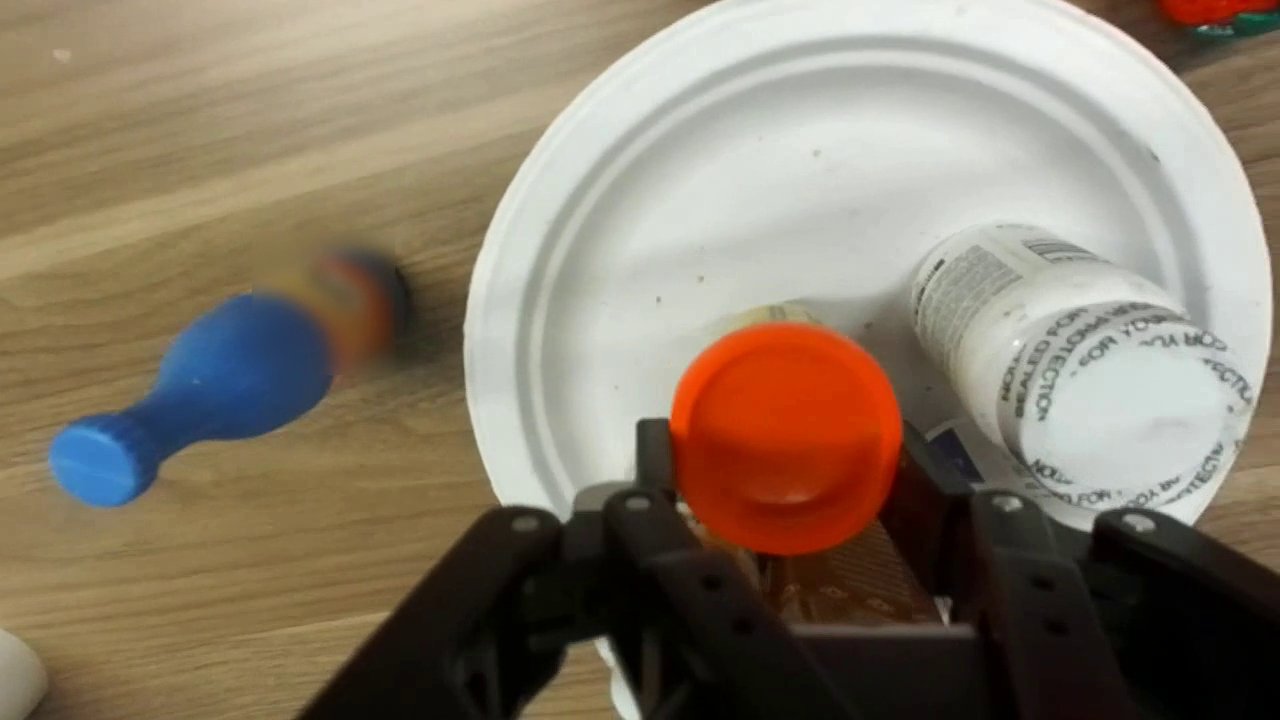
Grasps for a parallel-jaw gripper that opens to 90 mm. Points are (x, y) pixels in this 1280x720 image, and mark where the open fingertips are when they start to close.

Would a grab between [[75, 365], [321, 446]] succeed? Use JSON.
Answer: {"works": true}

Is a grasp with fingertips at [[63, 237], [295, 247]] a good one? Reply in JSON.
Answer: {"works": false, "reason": "misses"}

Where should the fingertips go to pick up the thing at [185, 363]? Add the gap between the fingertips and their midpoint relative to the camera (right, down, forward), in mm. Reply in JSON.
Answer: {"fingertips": [[120, 324], [285, 466]], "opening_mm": 44, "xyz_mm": [-94, 7, 158]}

